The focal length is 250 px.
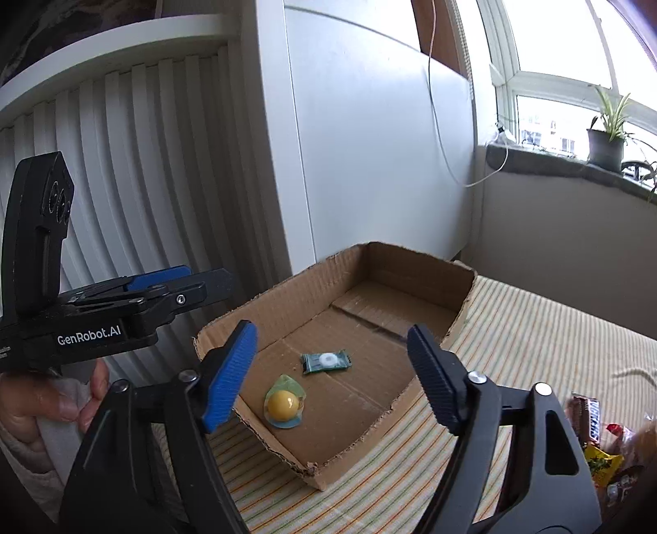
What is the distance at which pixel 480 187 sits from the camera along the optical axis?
2.114ft

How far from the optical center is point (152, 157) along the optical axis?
0.821 ft

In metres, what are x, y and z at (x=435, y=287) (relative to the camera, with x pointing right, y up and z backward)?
(0.130, -0.035, -0.293)

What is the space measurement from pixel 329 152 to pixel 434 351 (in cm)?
25.5

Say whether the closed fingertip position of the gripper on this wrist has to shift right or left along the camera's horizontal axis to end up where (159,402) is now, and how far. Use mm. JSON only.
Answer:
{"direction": "left", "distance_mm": 57}

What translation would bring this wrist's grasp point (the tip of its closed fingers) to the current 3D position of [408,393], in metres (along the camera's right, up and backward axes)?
(0.052, -0.053, -0.018)

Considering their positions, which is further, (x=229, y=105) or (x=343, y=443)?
(x=229, y=105)

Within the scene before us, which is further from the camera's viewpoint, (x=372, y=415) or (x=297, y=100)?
(x=297, y=100)

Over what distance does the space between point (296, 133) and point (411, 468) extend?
320 mm

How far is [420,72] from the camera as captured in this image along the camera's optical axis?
0.356 metres

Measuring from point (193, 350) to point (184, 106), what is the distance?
1.239 ft

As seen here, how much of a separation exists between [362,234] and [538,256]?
1.970ft

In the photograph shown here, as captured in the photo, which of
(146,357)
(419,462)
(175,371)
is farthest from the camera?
(175,371)

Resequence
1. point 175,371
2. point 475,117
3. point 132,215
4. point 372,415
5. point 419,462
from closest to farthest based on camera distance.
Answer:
1. point 419,462
2. point 372,415
3. point 132,215
4. point 175,371
5. point 475,117

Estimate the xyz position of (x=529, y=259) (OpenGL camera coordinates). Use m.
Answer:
(0.598, -0.001, -0.587)

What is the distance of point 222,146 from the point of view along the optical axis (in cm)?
30.5

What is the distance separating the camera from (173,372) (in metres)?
0.342

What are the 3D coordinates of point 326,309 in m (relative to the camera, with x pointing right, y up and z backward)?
(-0.004, -0.063, -0.320)

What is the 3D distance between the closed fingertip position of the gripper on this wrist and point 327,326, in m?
0.166

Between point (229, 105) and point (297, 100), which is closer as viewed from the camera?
point (297, 100)

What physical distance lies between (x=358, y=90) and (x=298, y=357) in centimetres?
33.4

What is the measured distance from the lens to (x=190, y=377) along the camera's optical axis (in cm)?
7.0

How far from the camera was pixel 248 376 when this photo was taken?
0.227 metres

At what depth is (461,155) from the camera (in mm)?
552

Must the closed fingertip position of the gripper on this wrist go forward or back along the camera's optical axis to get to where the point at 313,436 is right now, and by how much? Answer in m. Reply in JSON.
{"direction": "forward", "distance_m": 0.037}

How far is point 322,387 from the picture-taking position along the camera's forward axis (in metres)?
0.212

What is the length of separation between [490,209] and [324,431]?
0.743 metres
